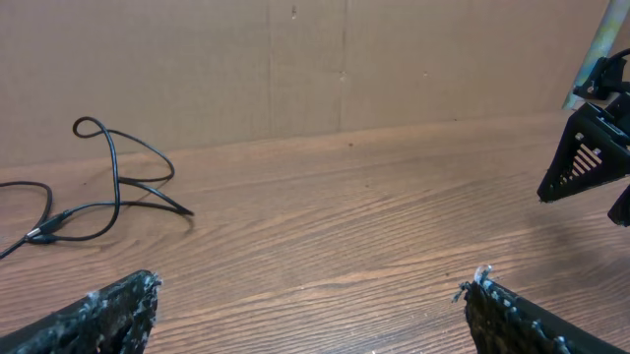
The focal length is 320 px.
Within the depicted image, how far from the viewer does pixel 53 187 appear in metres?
0.463

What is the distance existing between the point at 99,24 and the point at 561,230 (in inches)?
27.86

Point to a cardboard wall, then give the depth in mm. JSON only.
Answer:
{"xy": [296, 59], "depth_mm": 590}

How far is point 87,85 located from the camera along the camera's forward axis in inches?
19.73

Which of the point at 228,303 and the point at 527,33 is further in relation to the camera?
the point at 527,33

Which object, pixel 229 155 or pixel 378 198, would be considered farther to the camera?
pixel 229 155

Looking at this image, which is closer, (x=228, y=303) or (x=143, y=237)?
(x=228, y=303)

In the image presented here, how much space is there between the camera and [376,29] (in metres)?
0.613

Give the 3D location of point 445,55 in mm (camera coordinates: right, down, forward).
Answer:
(280, -265, 687)

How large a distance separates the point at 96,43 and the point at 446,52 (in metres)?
0.650

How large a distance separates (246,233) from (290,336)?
14.8cm

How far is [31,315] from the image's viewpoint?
0.280 metres

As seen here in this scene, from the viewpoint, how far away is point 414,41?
0.650 meters

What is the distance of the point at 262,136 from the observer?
2.078ft

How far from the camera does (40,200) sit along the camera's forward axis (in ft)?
1.426

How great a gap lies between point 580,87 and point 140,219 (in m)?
0.519

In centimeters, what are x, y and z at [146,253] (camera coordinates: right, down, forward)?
(-18.8, 8.3, 35.1)

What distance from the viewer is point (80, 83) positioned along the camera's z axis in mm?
497
